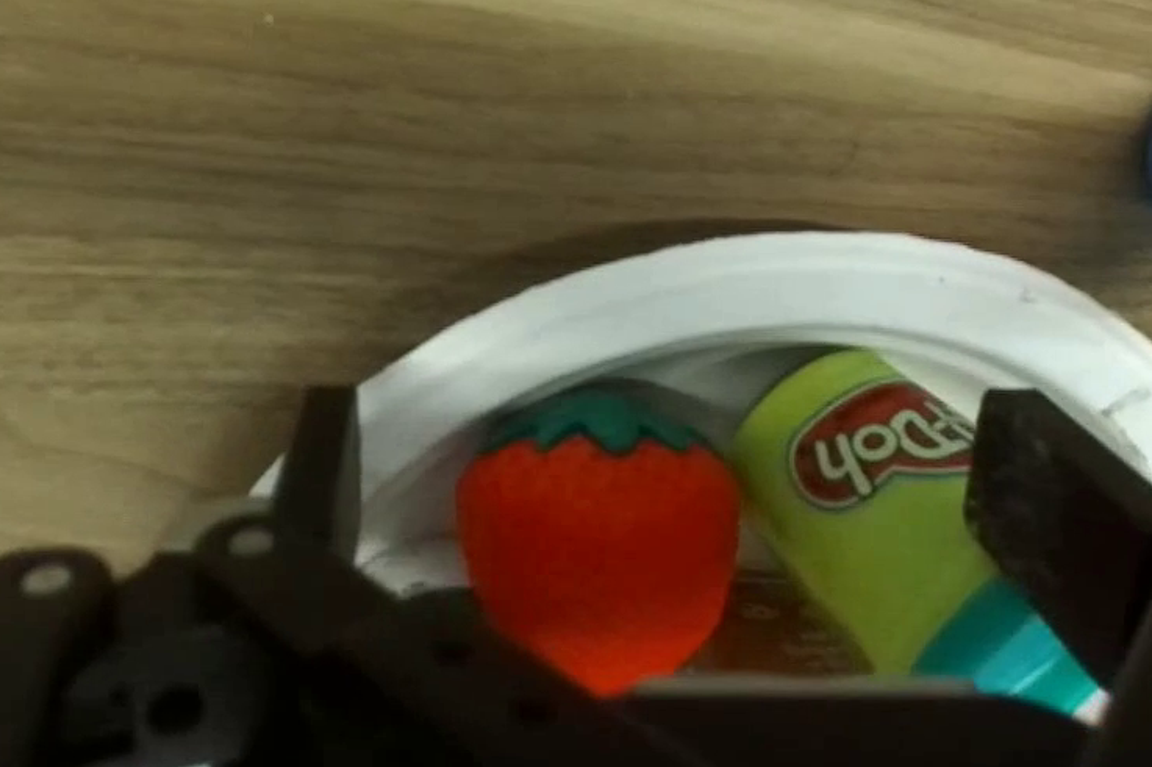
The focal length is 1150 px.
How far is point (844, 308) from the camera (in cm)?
18.4
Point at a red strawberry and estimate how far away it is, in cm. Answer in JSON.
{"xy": [601, 536], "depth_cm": 16.9}
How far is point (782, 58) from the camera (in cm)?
18.7
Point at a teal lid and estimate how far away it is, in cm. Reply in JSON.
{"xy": [1004, 649], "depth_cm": 14.9}
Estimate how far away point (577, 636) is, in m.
0.170
